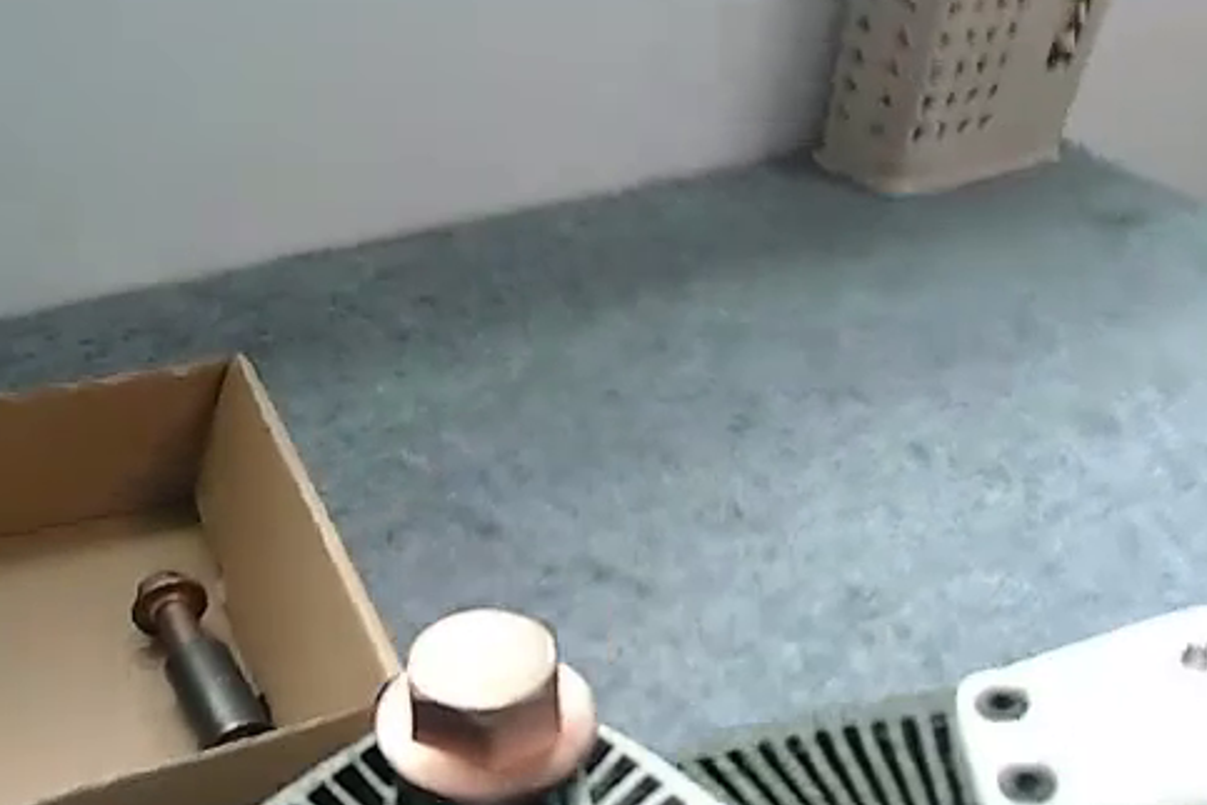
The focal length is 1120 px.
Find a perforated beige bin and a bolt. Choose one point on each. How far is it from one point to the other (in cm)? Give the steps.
Perforated beige bin: pixel (955, 66), depth ≈ 55.3 cm
Bolt: pixel (481, 693), depth ≈ 10.1 cm
Difference in the image plane ≈ 33.5 cm
Depth difference = 55.3 - 10.1 = 45.2 cm
Total distance = √(difference in the image plane² + depth difference²) = √(33.5² + 45.2²) = 56.3 cm
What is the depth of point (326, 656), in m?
0.28
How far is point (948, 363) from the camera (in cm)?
45.7
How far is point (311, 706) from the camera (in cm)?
28.8
